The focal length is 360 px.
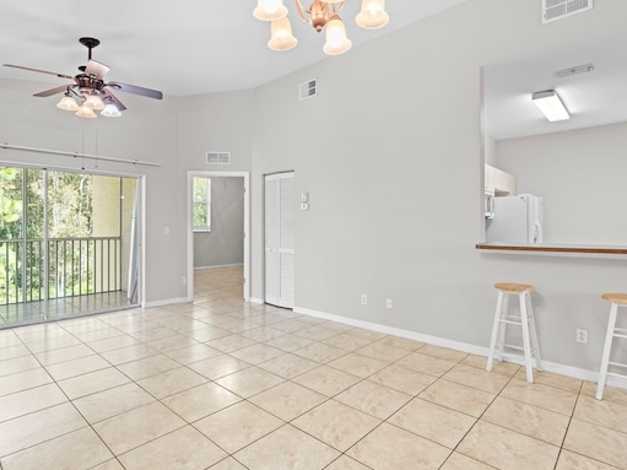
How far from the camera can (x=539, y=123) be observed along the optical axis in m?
5.84

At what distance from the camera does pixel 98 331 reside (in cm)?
439

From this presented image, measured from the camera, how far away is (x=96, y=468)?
1.93 m

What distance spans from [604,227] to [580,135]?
152 centimetres

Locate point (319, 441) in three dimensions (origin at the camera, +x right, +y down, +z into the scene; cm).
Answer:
(3, 125, 222)

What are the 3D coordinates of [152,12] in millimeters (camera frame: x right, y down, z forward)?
(-1578, -2175, 3398)

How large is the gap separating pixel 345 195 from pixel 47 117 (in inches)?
164

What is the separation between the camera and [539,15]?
3188 millimetres

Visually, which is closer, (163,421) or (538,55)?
(163,421)

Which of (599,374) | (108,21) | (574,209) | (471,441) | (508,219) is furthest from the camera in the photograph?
(574,209)

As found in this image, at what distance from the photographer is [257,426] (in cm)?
235

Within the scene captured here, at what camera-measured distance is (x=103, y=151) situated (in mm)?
5171

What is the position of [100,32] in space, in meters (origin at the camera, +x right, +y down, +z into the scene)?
(-2.26, -2.14, 3.65)

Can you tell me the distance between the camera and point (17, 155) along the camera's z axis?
4.49 meters

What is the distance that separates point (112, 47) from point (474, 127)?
13.4 feet

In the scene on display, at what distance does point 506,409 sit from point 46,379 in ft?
12.0

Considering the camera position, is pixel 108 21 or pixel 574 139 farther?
pixel 574 139

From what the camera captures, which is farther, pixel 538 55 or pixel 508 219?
pixel 508 219

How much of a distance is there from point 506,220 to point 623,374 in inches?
72.5

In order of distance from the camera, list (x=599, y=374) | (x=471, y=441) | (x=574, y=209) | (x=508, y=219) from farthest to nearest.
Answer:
1. (x=574, y=209)
2. (x=508, y=219)
3. (x=599, y=374)
4. (x=471, y=441)

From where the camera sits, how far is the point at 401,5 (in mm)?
3579

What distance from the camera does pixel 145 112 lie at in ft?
18.2

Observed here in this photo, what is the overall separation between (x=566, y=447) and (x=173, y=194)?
565 centimetres
